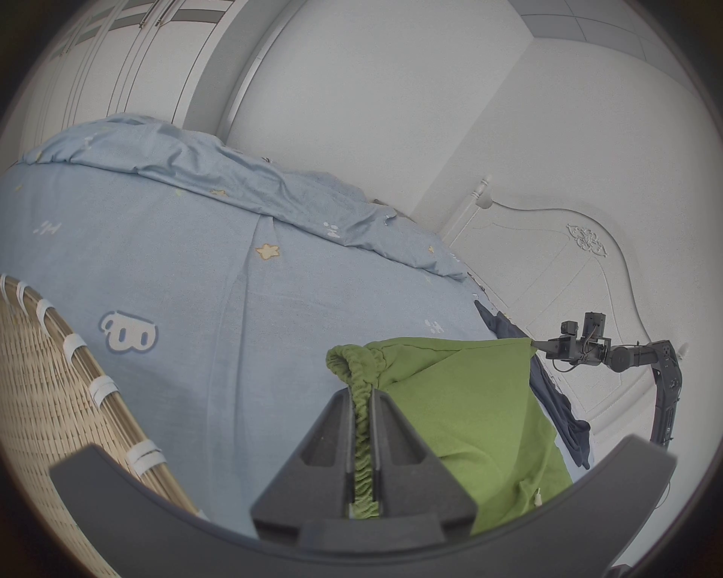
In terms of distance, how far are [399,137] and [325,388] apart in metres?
1.606

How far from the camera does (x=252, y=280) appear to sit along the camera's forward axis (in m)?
0.199

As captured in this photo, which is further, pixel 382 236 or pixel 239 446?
pixel 382 236

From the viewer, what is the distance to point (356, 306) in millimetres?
266

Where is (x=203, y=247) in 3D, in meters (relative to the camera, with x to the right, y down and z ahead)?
(-0.184, -0.049, 0.188)

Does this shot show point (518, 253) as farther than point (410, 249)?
Yes

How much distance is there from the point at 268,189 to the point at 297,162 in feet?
3.413

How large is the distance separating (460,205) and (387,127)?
74.9cm

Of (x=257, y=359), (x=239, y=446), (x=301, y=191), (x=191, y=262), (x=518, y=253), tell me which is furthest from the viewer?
(x=518, y=253)

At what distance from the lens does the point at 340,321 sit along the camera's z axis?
0.749 feet

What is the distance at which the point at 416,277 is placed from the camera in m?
0.509

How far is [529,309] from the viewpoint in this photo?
0.751m

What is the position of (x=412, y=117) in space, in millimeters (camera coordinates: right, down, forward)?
(367, -1236, 1103)

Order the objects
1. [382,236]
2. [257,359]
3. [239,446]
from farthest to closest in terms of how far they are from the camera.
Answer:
[382,236] → [257,359] → [239,446]

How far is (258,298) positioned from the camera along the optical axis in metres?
0.185

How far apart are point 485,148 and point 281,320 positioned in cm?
170.9

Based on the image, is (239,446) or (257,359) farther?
(257,359)

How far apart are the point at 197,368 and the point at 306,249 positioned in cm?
24.1

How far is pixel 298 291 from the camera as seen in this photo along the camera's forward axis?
0.227 metres

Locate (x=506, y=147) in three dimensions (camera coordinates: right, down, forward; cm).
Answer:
(97.4, -95.7, 93.9)

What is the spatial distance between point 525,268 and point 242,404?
113.9 cm

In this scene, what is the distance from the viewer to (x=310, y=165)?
1.158m

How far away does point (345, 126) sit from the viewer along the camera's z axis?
1.053 meters
